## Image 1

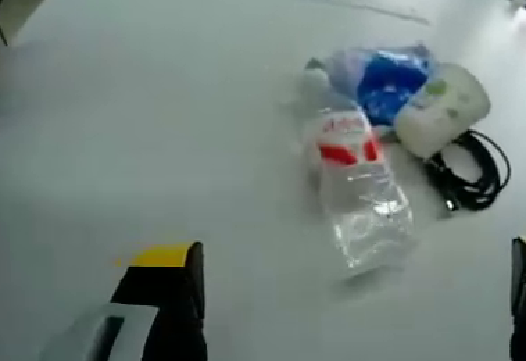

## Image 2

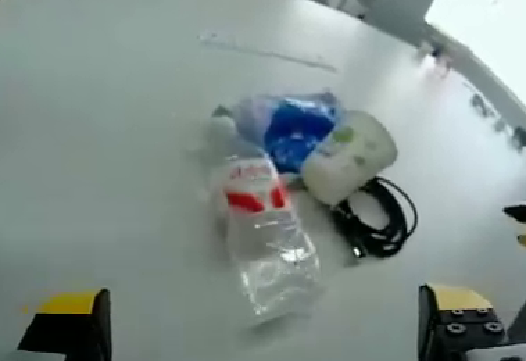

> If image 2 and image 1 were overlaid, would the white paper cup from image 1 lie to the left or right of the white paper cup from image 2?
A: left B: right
B
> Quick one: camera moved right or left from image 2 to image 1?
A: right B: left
B
